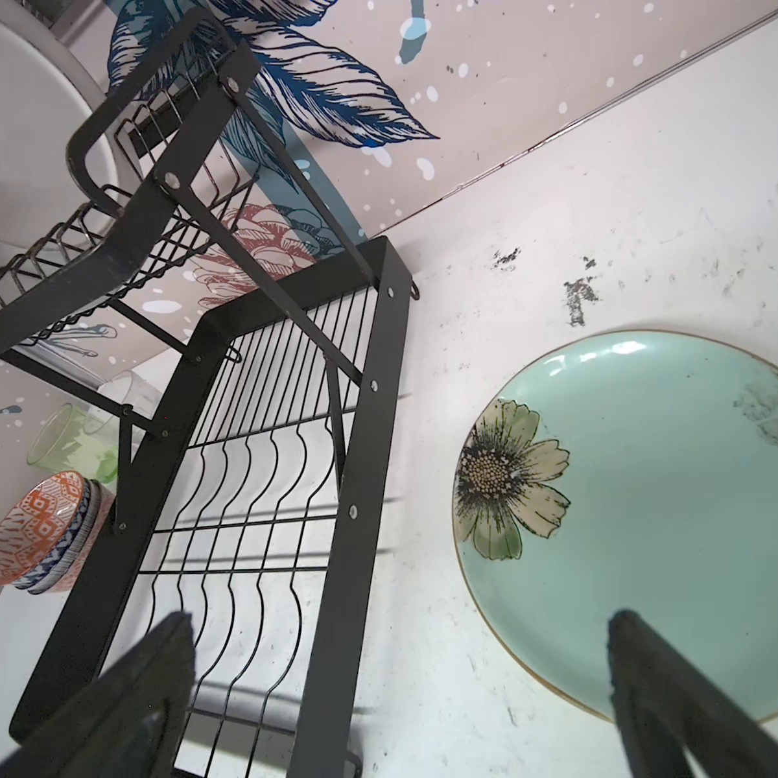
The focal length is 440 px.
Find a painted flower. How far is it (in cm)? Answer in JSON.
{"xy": [504, 471], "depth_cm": 29.1}
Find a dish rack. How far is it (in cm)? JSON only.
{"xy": [241, 539], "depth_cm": 39.4}
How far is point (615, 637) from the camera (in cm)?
9.0
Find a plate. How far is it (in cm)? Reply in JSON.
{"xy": [664, 484], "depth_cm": 24.2}
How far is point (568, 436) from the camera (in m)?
0.28
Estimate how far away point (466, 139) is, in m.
0.52
